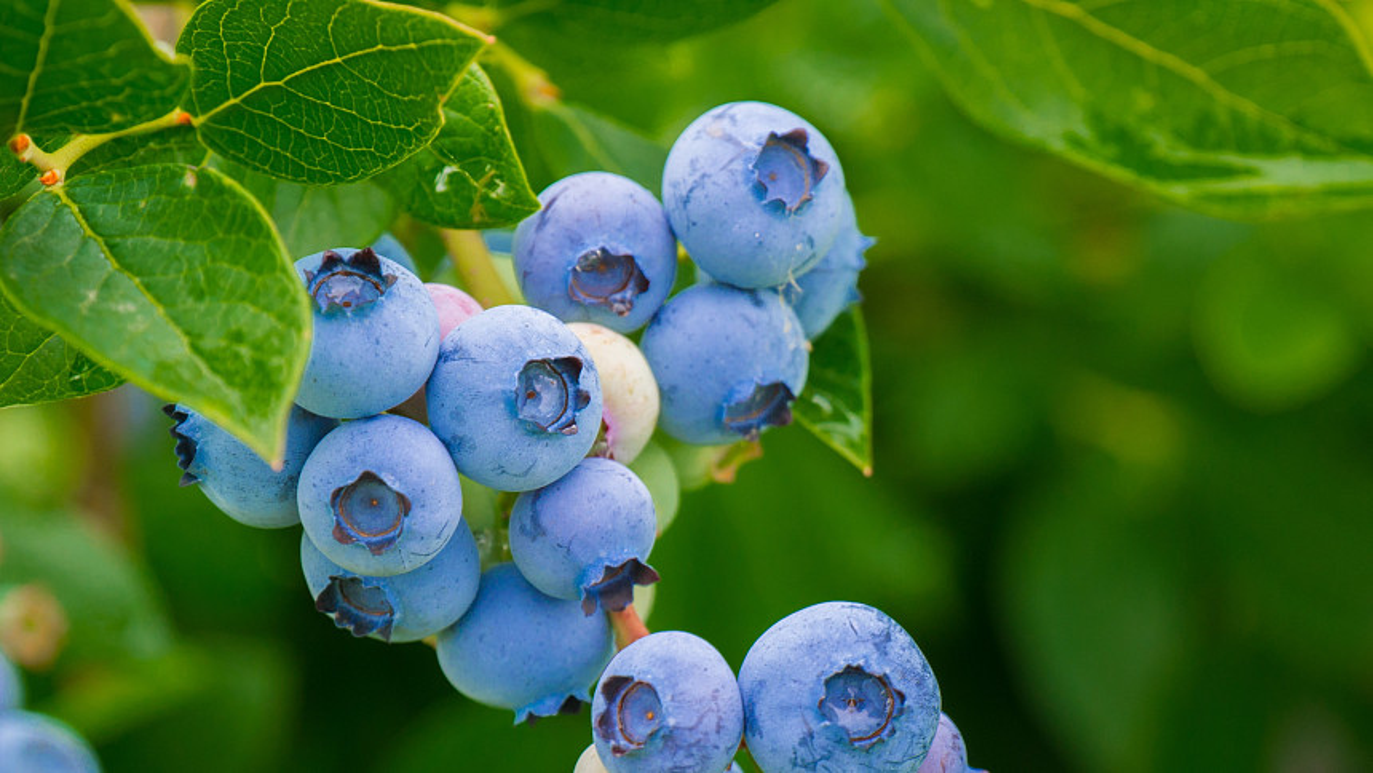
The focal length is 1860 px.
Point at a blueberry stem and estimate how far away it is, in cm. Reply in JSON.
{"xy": [85, 146], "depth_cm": 14.3}
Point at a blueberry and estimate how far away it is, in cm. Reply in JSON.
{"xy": [754, 194], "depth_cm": 15.9}
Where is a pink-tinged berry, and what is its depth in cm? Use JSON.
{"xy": [621, 392], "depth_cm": 15.7}
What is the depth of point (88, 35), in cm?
13.0
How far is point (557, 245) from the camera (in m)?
0.16
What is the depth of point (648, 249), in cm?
16.3
